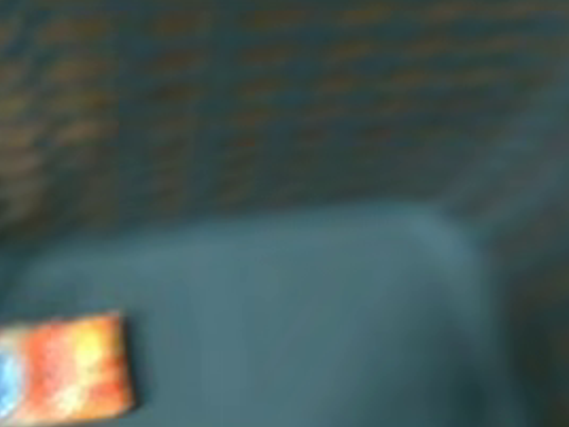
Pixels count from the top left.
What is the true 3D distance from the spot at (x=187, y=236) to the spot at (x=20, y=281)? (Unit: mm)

98 millimeters

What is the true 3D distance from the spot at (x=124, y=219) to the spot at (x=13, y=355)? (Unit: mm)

93 millimeters

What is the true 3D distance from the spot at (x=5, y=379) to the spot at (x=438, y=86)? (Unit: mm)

255 millimeters

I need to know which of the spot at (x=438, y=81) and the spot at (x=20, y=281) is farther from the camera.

the spot at (x=20, y=281)

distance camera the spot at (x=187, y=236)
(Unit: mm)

408 millimeters

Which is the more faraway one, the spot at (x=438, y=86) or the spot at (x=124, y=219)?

the spot at (x=124, y=219)

